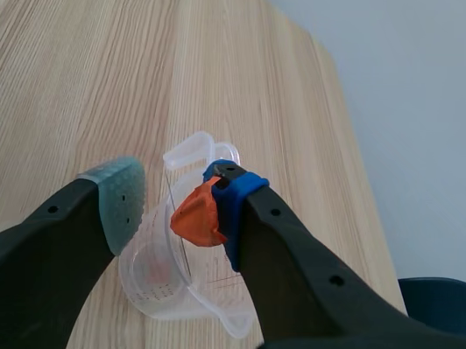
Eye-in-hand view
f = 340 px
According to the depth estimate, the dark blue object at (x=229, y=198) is 101 mm from the camera.
